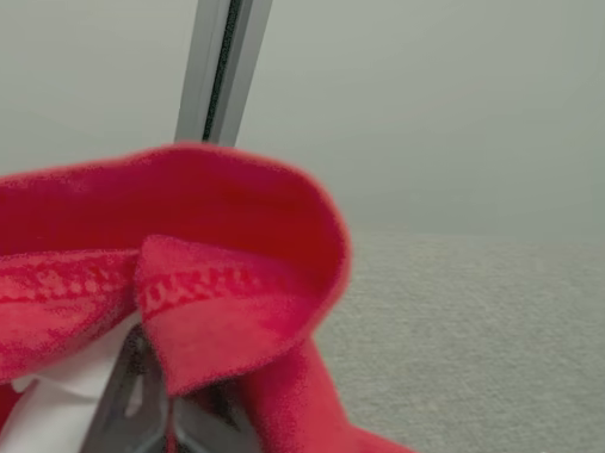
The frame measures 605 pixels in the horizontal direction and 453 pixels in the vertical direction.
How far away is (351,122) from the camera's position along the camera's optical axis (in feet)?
2.192

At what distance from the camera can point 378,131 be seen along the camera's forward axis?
2.261 ft

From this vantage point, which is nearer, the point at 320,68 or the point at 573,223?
the point at 320,68

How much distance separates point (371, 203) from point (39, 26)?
1.391 feet

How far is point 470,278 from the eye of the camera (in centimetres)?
33.7

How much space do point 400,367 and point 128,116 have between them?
41.5 centimetres

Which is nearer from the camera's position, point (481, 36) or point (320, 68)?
point (320, 68)

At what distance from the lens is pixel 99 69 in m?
0.530

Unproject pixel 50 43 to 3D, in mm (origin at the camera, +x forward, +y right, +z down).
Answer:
(499, -217, -161)

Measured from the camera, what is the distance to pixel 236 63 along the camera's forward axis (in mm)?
585

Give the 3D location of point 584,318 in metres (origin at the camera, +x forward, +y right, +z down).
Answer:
(0.328, 0.142, 0.049)

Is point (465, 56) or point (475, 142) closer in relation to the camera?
point (465, 56)

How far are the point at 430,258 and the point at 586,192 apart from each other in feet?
1.994

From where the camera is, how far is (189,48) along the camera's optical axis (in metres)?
0.556

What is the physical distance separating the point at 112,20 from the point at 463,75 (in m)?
0.374

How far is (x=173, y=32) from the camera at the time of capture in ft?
1.779

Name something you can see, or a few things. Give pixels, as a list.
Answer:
- stitched red hem (37, 287)

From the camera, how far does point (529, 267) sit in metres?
0.368
